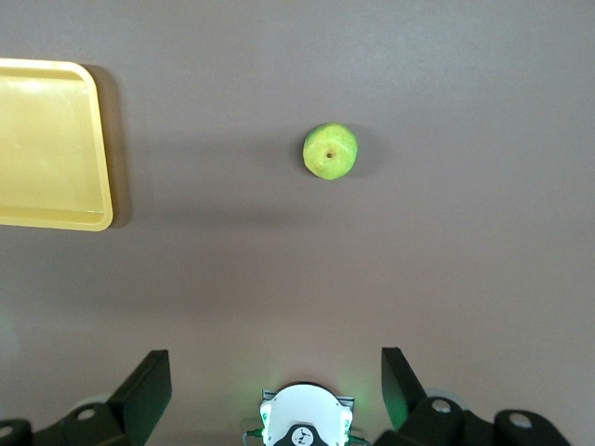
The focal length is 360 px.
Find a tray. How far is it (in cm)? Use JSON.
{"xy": [54, 185], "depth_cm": 61.5}
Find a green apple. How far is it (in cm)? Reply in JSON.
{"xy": [331, 144], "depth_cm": 48.5}
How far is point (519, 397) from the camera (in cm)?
68.3
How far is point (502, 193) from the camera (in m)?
0.551
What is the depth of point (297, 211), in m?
0.593
